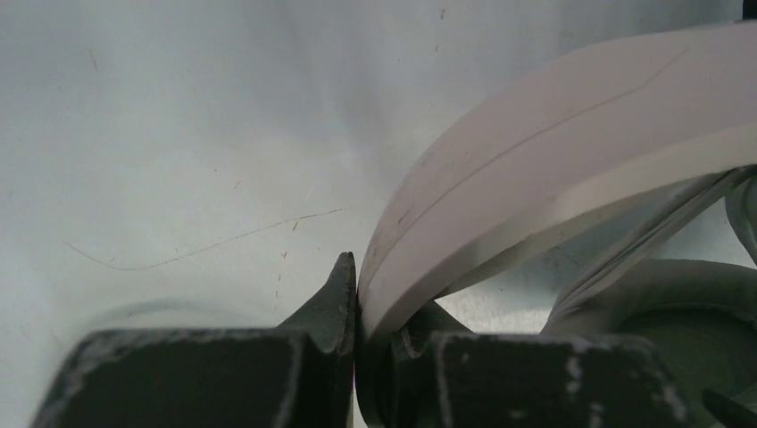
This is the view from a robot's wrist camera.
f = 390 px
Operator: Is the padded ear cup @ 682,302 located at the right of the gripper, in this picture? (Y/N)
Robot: Y
